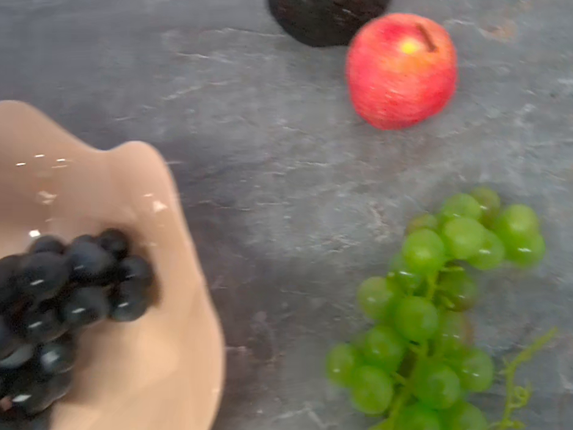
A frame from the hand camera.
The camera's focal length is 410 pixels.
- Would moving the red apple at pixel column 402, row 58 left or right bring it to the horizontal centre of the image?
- left
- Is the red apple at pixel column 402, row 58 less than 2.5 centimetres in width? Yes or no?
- no
